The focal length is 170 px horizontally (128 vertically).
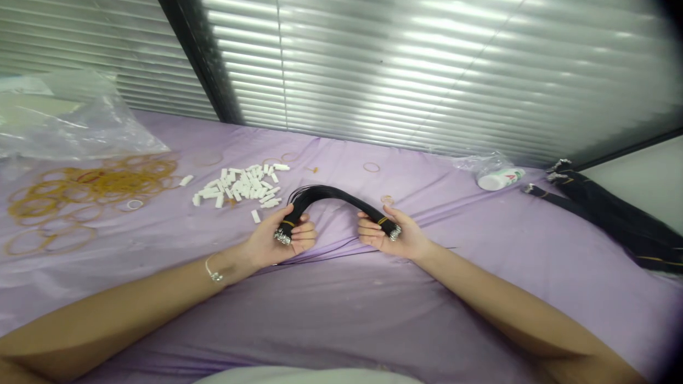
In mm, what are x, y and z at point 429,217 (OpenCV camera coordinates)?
(188, 73, 390)

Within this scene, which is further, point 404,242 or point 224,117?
point 224,117

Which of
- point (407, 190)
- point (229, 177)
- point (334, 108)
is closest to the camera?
point (229, 177)

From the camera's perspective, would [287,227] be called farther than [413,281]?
No

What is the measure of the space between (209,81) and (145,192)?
1.134ft

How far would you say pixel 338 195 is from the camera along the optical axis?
1.073ft

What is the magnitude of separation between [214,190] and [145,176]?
14.7 cm

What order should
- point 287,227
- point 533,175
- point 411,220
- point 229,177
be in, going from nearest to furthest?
point 287,227
point 411,220
point 229,177
point 533,175

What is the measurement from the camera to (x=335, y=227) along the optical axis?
31.8 centimetres

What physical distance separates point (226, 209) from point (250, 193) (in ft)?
0.187

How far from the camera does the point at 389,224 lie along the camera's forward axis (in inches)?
11.51

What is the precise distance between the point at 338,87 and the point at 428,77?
207 millimetres

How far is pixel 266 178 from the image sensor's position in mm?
362

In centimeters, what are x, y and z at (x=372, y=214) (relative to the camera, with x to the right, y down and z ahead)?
(5.3, 5.4, 31.4)

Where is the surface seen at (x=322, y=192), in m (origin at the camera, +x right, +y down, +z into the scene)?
(-0.036, 0.001, 0.316)

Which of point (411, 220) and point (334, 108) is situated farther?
point (334, 108)

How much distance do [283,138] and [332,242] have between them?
38.0 cm

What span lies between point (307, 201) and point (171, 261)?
0.236 m

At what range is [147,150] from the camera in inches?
13.13

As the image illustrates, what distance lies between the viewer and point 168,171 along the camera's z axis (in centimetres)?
33.0

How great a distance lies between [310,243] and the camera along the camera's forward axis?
261 mm

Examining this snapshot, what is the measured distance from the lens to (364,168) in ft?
1.450

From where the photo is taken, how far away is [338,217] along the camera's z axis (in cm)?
33.5
